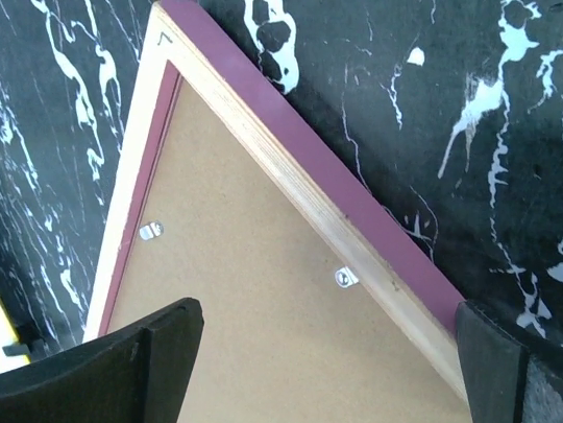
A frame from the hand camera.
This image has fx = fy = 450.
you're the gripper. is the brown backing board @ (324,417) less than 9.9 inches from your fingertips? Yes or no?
yes
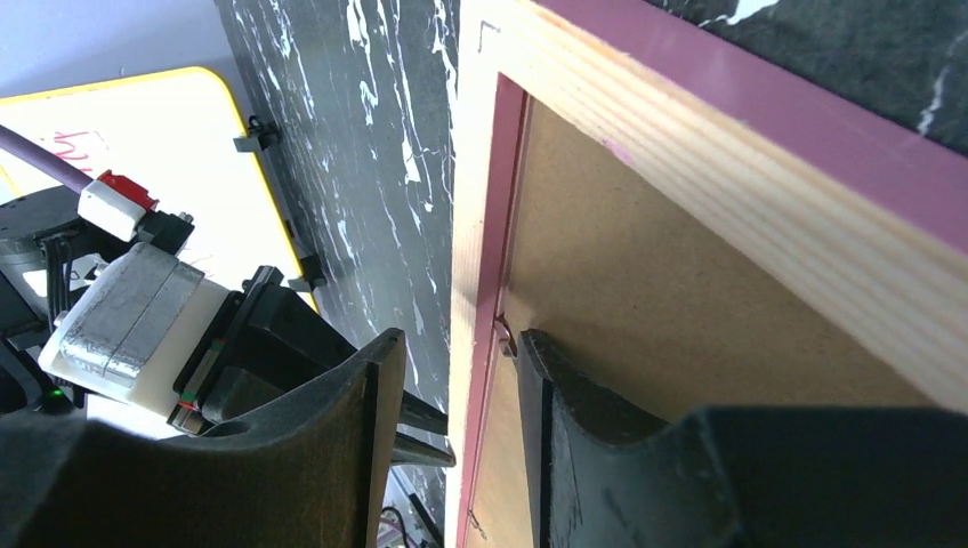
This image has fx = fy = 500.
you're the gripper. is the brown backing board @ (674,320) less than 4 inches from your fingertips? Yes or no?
yes
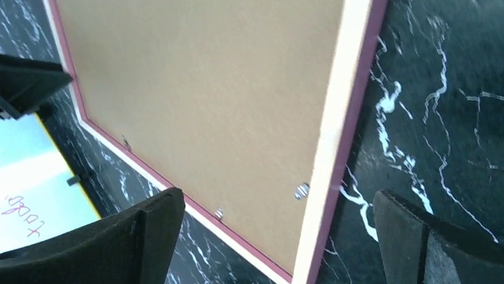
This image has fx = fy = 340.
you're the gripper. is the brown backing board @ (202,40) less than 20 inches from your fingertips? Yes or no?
yes
